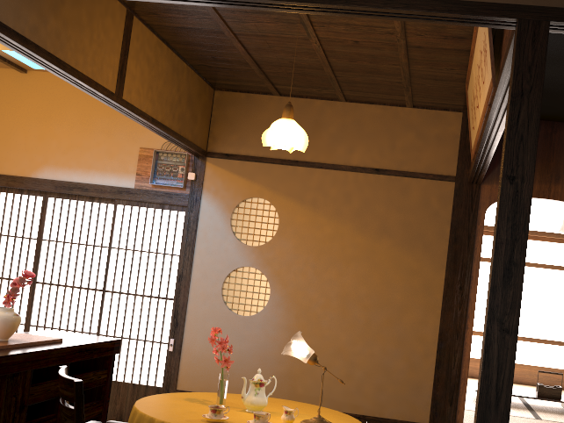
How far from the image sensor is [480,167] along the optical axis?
5.51 meters

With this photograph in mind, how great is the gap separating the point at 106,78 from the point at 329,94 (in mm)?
2237

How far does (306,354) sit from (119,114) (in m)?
2.85

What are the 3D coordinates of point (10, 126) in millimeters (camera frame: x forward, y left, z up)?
(7205, 2406, 752)

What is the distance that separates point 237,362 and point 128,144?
6.98ft

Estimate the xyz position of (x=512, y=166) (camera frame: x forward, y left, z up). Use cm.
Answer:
(252, -76, 15)

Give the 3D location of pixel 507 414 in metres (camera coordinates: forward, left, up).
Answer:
(2.44, -0.72, -0.66)

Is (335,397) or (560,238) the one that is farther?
(560,238)

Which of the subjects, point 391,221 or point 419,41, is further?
point 391,221

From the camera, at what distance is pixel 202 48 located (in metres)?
5.68

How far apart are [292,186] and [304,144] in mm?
399

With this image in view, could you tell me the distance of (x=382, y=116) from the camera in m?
6.57

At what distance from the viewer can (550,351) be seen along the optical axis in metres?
14.1

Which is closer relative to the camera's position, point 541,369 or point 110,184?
point 110,184

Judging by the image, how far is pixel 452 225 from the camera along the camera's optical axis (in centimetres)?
635

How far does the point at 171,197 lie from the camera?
6.84 meters

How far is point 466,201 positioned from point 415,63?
1.52 metres

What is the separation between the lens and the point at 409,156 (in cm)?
649

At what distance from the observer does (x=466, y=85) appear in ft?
18.2

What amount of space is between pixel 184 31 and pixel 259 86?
1340 mm

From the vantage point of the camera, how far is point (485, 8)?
8.51 ft

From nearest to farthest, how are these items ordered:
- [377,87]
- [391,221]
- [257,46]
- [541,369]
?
1. [257,46]
2. [377,87]
3. [391,221]
4. [541,369]

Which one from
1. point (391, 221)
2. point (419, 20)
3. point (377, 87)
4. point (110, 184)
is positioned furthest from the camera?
point (110, 184)
